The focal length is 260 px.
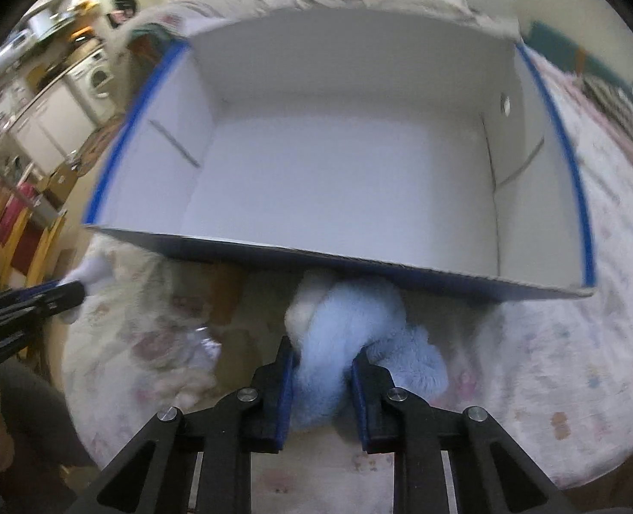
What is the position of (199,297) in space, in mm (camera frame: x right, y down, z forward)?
(-107, 36, 223)

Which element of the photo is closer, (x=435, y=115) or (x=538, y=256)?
(x=538, y=256)

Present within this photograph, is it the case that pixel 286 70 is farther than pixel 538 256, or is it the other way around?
pixel 286 70

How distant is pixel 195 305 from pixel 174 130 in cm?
17.2

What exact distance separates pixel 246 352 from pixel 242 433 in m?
0.138

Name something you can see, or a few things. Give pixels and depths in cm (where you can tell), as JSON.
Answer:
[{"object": "light blue plush toy", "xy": [354, 324], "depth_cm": 11.3}, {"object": "white toy", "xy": [90, 273]}]

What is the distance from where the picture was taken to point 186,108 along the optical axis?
220 mm

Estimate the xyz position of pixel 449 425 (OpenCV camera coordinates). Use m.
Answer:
(0.038, 0.048, 0.057)

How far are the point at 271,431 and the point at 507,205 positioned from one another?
0.259 meters

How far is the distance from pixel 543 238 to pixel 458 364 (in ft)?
0.389

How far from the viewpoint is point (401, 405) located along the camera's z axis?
67mm

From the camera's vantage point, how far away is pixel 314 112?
0.902 ft

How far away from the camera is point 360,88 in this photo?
0.855ft

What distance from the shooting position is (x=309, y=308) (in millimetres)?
115

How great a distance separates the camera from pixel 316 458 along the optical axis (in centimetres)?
15.0

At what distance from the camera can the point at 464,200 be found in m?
0.224

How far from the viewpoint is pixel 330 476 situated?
142mm

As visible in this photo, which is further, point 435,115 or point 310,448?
point 435,115
